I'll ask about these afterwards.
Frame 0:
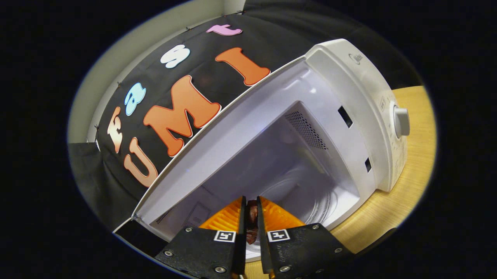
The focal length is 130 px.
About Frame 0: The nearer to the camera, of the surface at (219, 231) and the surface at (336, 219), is the surface at (219, 231).
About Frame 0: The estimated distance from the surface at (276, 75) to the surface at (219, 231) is 5.4 inches.
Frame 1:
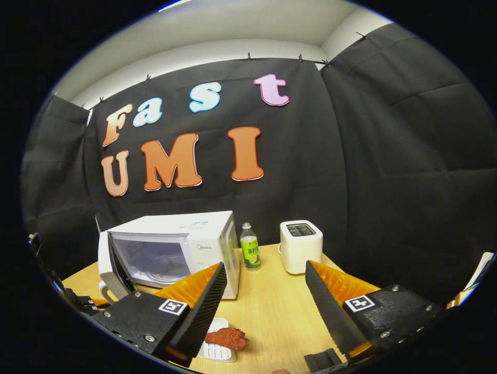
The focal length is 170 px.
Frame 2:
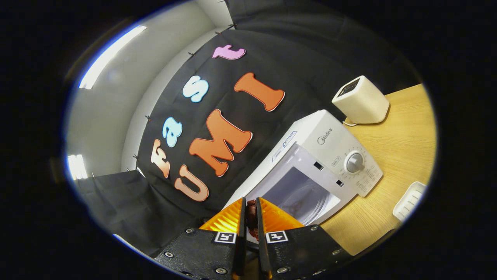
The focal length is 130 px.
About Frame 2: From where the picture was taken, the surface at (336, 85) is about 22.3 inches away.
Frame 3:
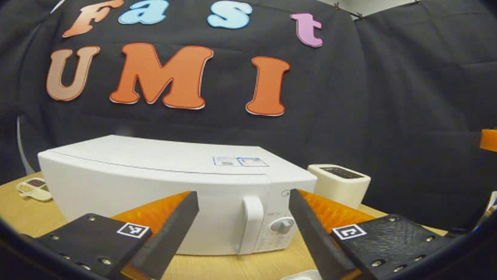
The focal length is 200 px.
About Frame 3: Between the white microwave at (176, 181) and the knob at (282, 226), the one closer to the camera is the white microwave.
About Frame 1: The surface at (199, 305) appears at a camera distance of 3.0 inches.
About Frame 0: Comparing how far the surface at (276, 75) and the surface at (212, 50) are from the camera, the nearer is the surface at (276, 75).
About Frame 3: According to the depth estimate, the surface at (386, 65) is 30.7 inches from the camera.
